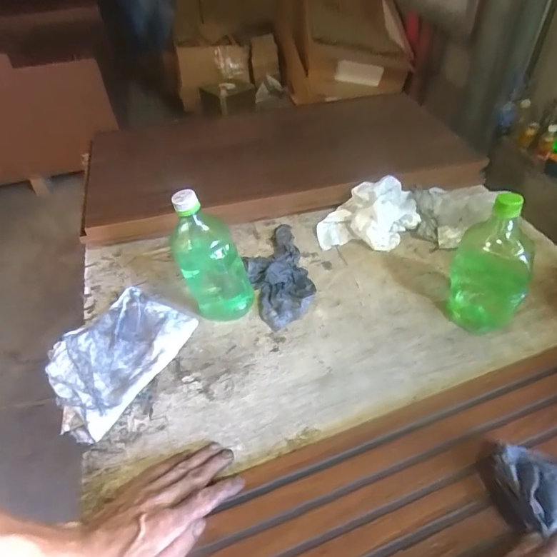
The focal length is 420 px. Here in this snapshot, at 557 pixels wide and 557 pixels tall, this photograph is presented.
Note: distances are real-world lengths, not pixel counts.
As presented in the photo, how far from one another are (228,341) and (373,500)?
0.270 meters

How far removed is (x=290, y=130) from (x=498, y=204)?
0.549m

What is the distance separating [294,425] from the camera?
507mm

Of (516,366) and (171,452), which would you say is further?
(516,366)

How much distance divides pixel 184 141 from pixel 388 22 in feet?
6.052

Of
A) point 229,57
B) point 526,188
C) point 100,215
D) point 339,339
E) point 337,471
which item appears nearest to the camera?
point 337,471

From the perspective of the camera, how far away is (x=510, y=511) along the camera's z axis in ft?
1.371

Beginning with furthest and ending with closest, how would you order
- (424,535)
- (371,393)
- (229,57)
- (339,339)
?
(229,57)
(339,339)
(371,393)
(424,535)

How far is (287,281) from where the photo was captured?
0.661 metres

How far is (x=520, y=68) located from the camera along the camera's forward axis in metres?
1.467

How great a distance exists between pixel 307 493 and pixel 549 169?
1561 mm

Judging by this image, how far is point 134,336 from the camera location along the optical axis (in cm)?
59.9

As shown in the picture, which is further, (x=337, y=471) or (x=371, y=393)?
(x=371, y=393)

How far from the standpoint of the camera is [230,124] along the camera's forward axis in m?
0.992

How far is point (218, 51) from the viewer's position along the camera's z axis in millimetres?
2487

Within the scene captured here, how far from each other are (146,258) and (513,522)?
24.25 inches

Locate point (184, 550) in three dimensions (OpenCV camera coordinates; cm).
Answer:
(-8.7, 25.3, 39.4)

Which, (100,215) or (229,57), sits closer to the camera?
(100,215)

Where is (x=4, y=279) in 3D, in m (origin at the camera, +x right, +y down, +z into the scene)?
(-1.228, 0.005, 1.899)

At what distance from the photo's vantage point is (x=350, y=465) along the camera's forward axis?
45.8cm

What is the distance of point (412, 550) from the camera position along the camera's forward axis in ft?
1.317

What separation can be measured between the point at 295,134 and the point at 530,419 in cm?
69.4

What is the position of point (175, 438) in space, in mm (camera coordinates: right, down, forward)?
(-122, 189, 501)
